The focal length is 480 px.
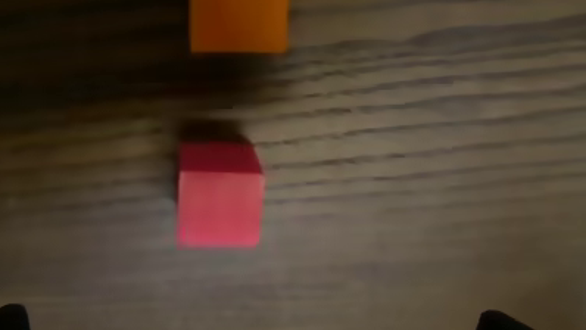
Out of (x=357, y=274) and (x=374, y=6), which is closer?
(x=374, y=6)

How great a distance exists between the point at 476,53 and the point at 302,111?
0.213 feet

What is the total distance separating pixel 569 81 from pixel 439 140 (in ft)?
0.175

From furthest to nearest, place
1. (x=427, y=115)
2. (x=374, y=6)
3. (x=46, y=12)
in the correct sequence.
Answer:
(x=427, y=115)
(x=374, y=6)
(x=46, y=12)

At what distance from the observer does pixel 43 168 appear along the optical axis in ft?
0.503

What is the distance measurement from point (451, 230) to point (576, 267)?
0.230 feet

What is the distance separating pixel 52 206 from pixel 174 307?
62 millimetres

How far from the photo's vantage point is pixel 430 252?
0.672 feet

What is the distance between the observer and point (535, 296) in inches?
9.04

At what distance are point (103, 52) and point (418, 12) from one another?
4.09 inches

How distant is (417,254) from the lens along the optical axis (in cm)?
20.4

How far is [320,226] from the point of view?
7.38 inches

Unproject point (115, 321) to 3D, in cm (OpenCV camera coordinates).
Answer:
(-7.0, 6.2, 18.3)

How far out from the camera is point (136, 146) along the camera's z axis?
158 mm

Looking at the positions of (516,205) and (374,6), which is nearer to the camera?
(374,6)

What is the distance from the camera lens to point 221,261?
7.22 inches

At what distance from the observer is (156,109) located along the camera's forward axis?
155mm

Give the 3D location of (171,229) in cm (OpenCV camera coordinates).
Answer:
(-4.5, 2.4, 17.3)

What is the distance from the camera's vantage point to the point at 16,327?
8.9cm

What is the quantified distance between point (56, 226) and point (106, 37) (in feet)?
0.228

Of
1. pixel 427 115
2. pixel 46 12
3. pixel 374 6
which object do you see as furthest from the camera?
pixel 427 115

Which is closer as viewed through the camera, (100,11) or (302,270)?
(100,11)

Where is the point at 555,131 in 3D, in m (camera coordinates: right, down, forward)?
(0.101, -0.013, 0.196)
